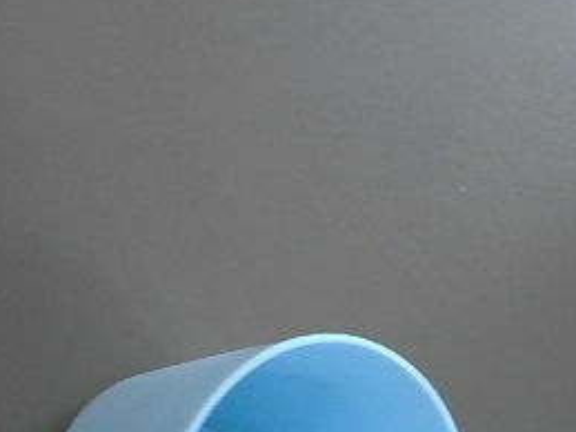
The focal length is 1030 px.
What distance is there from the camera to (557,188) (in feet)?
1.224

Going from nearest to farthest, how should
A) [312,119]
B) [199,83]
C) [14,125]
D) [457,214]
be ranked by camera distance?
[14,125] → [199,83] → [312,119] → [457,214]

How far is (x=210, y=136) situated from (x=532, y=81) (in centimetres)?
13.6

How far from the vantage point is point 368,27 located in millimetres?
333

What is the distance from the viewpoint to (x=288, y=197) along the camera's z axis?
310 mm

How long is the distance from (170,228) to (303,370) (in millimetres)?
66

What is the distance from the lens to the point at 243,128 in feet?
0.996

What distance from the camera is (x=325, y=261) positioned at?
315 millimetres

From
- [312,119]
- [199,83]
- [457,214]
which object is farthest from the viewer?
[457,214]

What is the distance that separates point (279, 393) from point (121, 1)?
0.116 meters

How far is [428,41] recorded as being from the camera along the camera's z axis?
34.7 cm

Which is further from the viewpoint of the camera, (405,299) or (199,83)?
(405,299)

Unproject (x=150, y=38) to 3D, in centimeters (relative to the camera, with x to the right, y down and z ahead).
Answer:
(-3.9, -5.0, 29.0)

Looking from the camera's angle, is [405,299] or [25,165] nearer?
[25,165]

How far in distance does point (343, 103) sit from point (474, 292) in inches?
3.07

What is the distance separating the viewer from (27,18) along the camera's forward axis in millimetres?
270

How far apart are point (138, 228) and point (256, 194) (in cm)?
4.0

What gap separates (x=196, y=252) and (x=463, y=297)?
100mm

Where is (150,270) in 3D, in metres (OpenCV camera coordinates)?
(-0.038, 0.015, 0.283)

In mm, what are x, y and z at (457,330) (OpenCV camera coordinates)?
(55, 37, 341)

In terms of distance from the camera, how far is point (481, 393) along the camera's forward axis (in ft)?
1.126

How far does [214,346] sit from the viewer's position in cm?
29.2

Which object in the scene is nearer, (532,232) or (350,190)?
(350,190)
